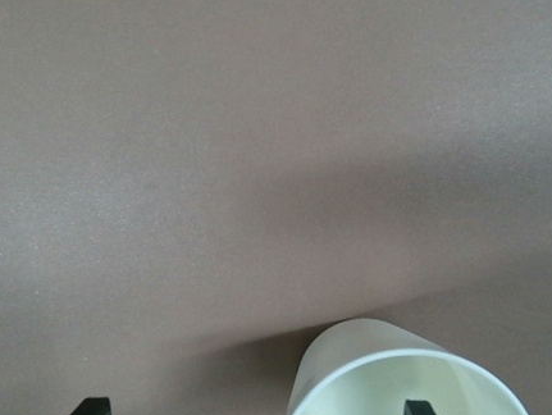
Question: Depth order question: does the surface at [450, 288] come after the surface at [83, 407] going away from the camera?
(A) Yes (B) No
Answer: (A) Yes

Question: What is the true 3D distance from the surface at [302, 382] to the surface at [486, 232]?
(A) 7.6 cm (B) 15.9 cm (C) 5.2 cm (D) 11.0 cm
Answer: (D) 11.0 cm

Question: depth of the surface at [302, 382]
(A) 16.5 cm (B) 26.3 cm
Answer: (A) 16.5 cm

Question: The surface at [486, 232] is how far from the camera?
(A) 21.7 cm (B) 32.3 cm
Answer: (A) 21.7 cm

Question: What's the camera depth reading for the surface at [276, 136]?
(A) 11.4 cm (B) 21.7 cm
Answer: (B) 21.7 cm

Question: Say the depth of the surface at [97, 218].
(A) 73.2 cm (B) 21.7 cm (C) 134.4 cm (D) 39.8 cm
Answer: (B) 21.7 cm

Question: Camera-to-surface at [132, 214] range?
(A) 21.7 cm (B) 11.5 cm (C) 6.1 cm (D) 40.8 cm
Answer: (A) 21.7 cm

